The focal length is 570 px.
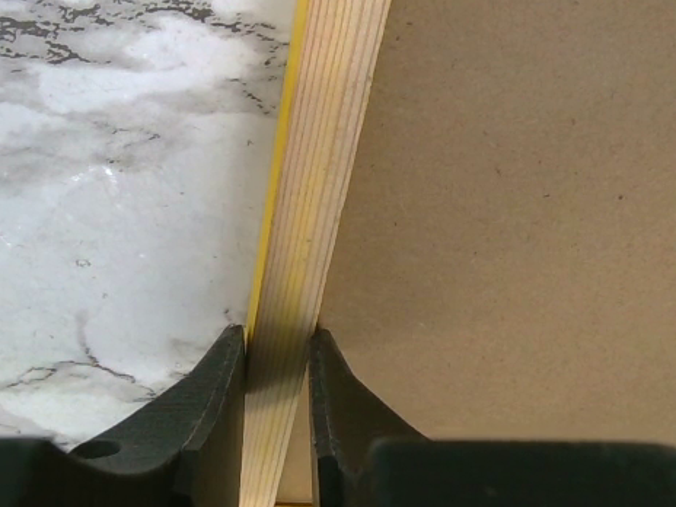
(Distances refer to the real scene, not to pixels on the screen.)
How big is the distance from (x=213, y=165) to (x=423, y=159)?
0.159ft

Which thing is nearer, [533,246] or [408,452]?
[408,452]

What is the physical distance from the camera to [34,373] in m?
0.157

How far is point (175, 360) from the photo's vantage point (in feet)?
0.528

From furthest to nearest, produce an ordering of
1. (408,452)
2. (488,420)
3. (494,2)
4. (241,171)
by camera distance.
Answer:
(488,420)
(241,171)
(494,2)
(408,452)

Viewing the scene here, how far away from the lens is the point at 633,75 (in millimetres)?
125

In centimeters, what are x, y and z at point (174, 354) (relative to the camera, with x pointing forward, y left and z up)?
(16.0, 4.7, -2.9)

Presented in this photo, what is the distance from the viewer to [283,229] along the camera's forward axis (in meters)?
0.123

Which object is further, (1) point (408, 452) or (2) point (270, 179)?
(2) point (270, 179)

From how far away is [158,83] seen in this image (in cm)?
12.2

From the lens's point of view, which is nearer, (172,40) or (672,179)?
(172,40)

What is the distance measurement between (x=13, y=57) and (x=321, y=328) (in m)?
0.091

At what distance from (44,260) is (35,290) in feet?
0.033

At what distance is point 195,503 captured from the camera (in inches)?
2.77

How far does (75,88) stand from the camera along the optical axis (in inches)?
4.73

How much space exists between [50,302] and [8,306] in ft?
0.037

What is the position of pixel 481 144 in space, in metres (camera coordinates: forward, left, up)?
(0.129, -0.032, 0.024)

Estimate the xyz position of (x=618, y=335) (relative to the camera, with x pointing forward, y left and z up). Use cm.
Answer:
(16.3, -7.8, -2.3)

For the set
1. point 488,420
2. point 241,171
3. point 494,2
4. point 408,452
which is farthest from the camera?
point 488,420

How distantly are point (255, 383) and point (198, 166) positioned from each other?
56 millimetres

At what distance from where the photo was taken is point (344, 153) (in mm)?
116

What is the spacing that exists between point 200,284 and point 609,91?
10.7 cm

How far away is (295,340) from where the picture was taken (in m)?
0.139
